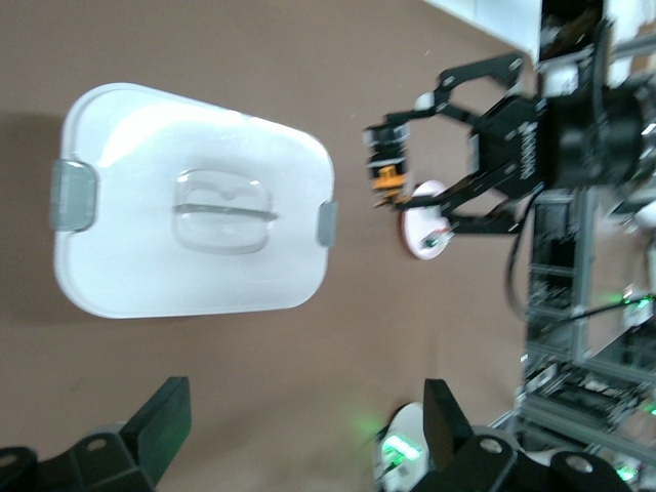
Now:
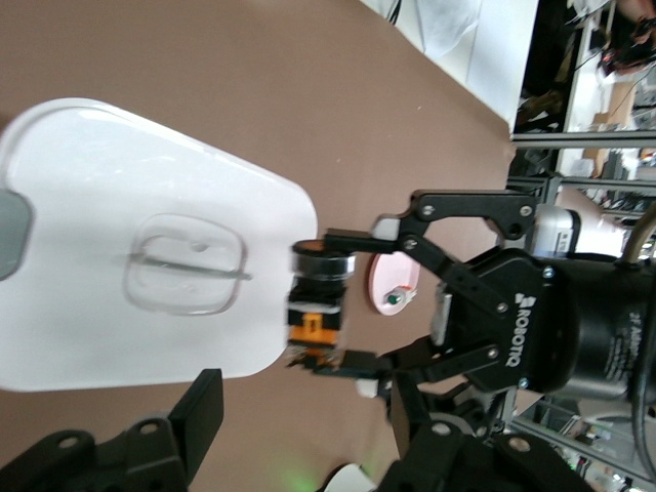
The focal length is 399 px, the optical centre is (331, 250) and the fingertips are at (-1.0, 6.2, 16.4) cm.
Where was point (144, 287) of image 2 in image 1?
[191, 232]
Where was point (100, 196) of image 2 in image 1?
[144, 159]
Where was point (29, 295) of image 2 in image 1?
[105, 242]
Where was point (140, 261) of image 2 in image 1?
[184, 209]
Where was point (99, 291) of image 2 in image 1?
[157, 238]
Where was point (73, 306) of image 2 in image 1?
[139, 250]
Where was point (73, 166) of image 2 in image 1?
[119, 138]
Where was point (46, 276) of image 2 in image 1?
[114, 226]
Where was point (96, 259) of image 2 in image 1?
[150, 211]
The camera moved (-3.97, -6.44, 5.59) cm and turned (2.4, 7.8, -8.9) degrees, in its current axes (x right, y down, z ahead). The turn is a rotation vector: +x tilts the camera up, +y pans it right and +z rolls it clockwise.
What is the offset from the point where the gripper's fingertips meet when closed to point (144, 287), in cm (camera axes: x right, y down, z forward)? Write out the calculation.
Same point in image 1: (191, 232)
Lens distortion: small
Corrected for the turn = (191, 232) rotated by (-2.4, -7.8, 8.9) degrees = (131, 221)
Disparity in y = 221 - 287 = -66 px
Pixels from centre = 221 - 250 = -29 px
Depth = (focal length * move down - pixels from centre * move ahead) / disparity = (399 * (-6.44) - (-29) * 5.59) / (-66) = (-2569.56 - (-162.11)) / (-66) = -2407.45 / (-66) = 36.5 cm
Right of the camera ≈ -17.3 cm
Down from the camera ≈ 3.4 cm
From the fingertips = (right, down, depth) - fingertips = (-17.3, 3.4, 36.5) - (-1.0, 6.2, 16.4) = (-16.3, -2.8, 20.1) cm
Between the fingers? no
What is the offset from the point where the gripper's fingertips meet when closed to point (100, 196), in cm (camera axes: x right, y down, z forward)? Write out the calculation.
Same point in image 1: (144, 159)
Lens distortion: small
Corrected for the turn = (144, 159) rotated by (-2.4, -7.8, 8.9) degrees = (92, 136)
Disparity in y = 136 - 196 = -60 px
Pixels from centre = 136 - 250 = -114 px
Depth = (focal length * move down - pixels from centre * move ahead) / disparity = (399 * (-6.44) - (-114) * 5.59) / (-60) = (-2569.56 - (-637.26)) / (-60) = -1932.3 / (-60) = 32.2 cm
Right of the camera ≈ -18.8 cm
Down from the camera ≈ -4.4 cm
From the fingertips = (right, down, depth) - fingertips = (-18.8, -4.4, 32.2) - (-1.0, 6.2, 16.4) = (-17.8, -10.6, 15.8) cm
Between the fingers? no
